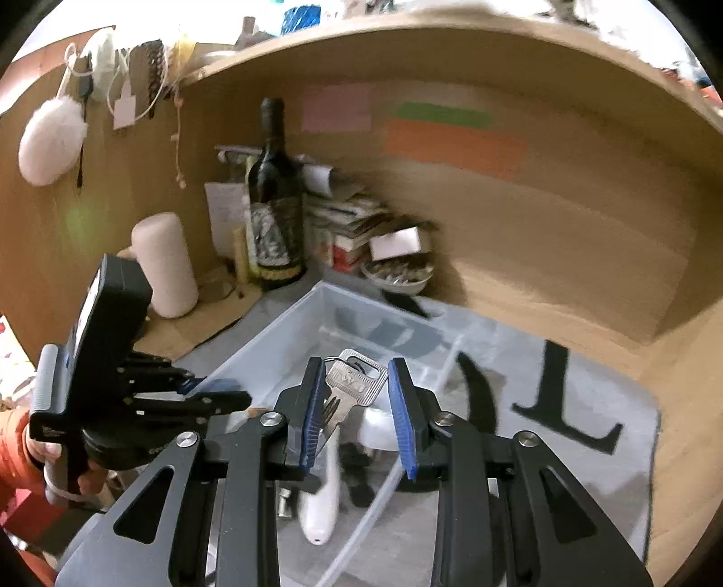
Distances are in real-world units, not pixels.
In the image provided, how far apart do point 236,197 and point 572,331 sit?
58.4cm

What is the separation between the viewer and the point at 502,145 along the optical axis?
29.4 centimetres

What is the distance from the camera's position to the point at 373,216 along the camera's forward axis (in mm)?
396

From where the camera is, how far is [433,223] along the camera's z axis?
41.1cm

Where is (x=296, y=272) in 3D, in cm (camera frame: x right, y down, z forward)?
(-8.0, -3.7, 38.3)

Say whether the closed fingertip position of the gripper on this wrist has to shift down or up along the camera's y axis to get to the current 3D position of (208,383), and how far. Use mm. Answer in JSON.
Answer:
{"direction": "down", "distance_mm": 29}

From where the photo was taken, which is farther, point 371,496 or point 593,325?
point 593,325

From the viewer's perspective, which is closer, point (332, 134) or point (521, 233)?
point (521, 233)

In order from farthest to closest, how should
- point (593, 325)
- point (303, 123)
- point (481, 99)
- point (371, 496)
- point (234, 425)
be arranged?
point (303, 123) → point (593, 325) → point (481, 99) → point (234, 425) → point (371, 496)

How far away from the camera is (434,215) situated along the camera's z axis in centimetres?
40.5

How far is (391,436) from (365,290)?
0.731ft

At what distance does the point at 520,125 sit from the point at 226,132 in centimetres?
46.4

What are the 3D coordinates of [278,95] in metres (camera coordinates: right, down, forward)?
(-0.149, -0.400, 0.425)

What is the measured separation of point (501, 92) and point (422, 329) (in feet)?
1.076

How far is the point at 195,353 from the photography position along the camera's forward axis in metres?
0.305

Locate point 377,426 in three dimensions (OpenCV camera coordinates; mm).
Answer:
(19, 100, 205)

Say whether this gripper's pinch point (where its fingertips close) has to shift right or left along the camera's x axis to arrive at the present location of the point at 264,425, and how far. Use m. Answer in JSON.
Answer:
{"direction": "left", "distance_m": 0.028}

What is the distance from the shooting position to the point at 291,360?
0.294 meters

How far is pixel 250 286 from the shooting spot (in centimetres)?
44.9

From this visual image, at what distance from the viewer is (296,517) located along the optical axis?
16.7 cm

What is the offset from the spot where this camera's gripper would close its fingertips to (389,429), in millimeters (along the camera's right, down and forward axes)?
(27, 66, 75)

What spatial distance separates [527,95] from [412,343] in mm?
353

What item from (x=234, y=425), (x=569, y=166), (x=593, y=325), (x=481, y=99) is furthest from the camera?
(x=593, y=325)

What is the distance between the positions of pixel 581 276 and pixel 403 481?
0.363 m

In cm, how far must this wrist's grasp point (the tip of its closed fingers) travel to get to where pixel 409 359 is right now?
17.5

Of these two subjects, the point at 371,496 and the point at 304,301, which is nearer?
the point at 371,496

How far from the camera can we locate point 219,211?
0.425 meters
